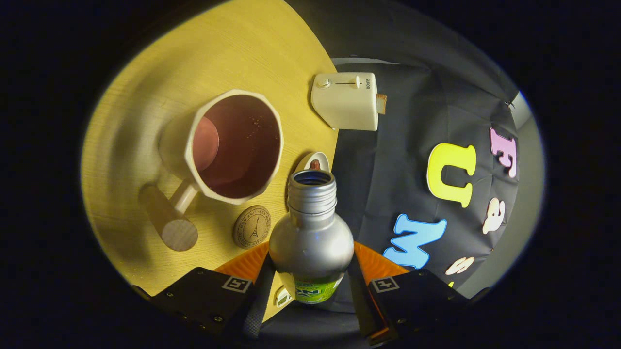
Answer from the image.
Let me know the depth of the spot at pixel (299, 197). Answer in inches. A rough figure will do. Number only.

3

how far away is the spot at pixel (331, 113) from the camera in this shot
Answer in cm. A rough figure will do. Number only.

39

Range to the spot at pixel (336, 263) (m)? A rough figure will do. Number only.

0.09

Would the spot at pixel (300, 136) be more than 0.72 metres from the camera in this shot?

No

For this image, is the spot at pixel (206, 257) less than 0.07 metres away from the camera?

No

